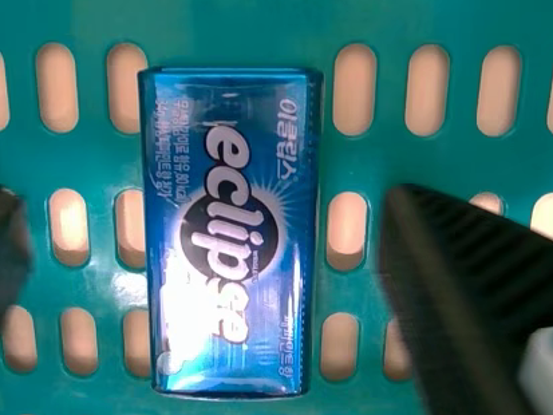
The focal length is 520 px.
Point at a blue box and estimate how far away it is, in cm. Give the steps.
Location: (230, 134)
Edge pixels: (229, 70), (229, 395)
Size in the image = 395 - 70 = 325 px
Real size ~ 7.6 cm
Distance from the camera = focal length * real size / size in the image = 520 * 7.6 / 325 = 12.2 cm
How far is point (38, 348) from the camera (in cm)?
15.2
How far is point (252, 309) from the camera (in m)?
0.119
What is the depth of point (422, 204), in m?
0.114
